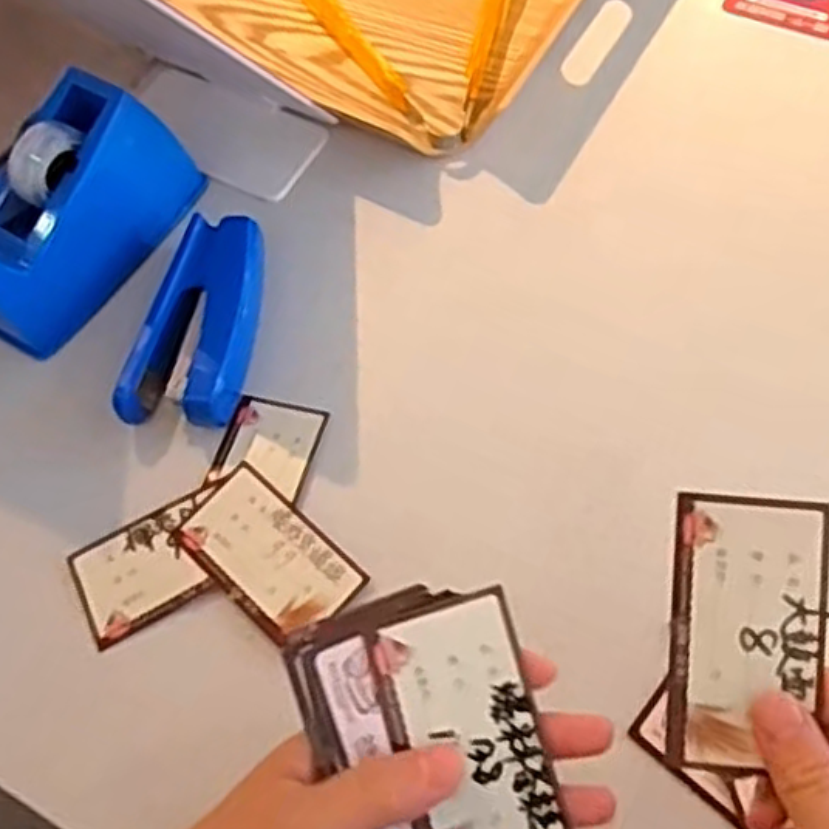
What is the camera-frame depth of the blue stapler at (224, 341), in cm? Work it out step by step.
Opposite edges: (237, 216), (144, 422)
Real size across the view ≈ 11.9 cm
Apparent size = √((237 - 144)² + (422 - 216)²) = 226 px
Focal length ≈ 940 px
Distance = focal length · real size / apparent size = 940 · 11.9 / 226 = 49.5 cm
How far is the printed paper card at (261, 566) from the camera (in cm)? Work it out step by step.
Opposite edges: (210, 494), (332, 616)
Real size across the view ≈ 8.1 cm
Apparent size = √((332 - 210)² + (616 - 494)²) = 173 px
Distance = focal length · real size / apparent size = 940 · 8.1 / 173 = 44.0 cm
